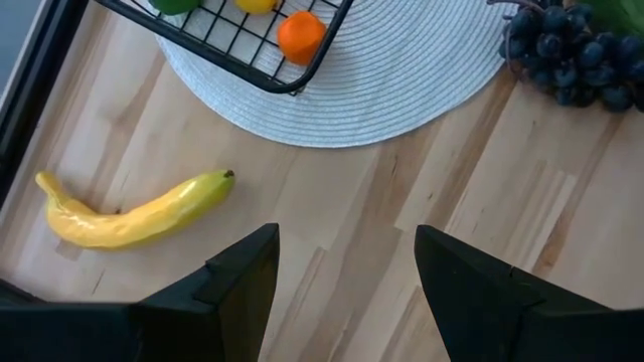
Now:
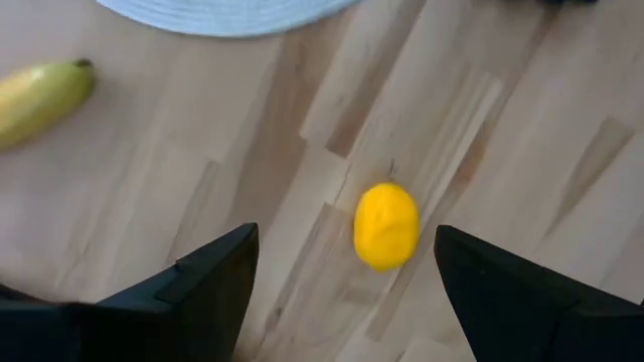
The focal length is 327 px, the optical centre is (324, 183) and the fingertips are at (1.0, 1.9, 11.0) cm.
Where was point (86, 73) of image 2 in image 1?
[229, 182]
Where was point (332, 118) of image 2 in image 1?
[423, 211]
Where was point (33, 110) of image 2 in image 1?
[190, 211]
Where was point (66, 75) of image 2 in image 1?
[217, 184]
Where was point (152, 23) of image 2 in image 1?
[276, 139]
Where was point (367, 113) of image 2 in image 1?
[454, 207]
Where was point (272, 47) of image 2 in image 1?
[371, 155]
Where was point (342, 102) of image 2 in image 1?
[432, 197]
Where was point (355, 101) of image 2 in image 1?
[443, 196]
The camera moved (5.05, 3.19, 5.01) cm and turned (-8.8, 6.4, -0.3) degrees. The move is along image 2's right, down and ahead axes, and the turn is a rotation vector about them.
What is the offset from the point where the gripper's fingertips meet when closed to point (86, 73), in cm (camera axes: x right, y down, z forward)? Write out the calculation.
Same point in image 1: (229, 182)
Lens distortion: small
Without the rotation = (229, 182) rotated by (8.8, -6.4, 0.3) degrees = (186, 130)
Parallax in x = 186 - 86 = 100 px
Pixels from centre = 186 - 324 = -138 px
Depth = (focal length * move right - pixels from centre * move ahead) / parallax = (327 * 5.05 - (-138) * 5.01) / 100 = (1651.35 - (-691.38)) / 100 = 2342.73 / 100 = 23.4 cm
Right of the camera ≈ -17.3 cm
Down from the camera ≈ -8.0 cm
Offset = (right, down, depth) - fingertips = (-17.3, -8.0, 23.4) - (1.0, 1.9, 11.0) = (-18.3, -9.9, 12.4) cm
Between the fingers? no
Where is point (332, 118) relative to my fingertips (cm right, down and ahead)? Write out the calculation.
Same point in image 1: (423, 211)
Lens distortion: small
Without the rotation = (423, 211) rotated by (8.8, -6.4, 0.3) degrees = (384, 161)
Parallax in x = 384 - 332 = 52 px
Pixels from centre = 384 - 324 = 60 px
Depth = (focal length * move right - pixels from centre * move ahead) / parallax = (327 * 5.05 - 60 * 5.01) / 52 = (1651.35 - 300.6) / 52 = 1350.75 / 52 = 26.0 cm
Right of the camera = (x - centre x) * depth / focal length = (332 - 324) * 26.0 / 327 = 0.6 cm
Down from the camera = (y - centre y) * depth / focal length = (118 - 183) * 26.0 / 327 = -5.2 cm
Offset = (right, down, depth) - fingertips = (0.6, -5.2, 26.0) - (1.0, 1.9, 11.0) = (-0.4, -7.1, 15.0) cm
Between the fingers? no
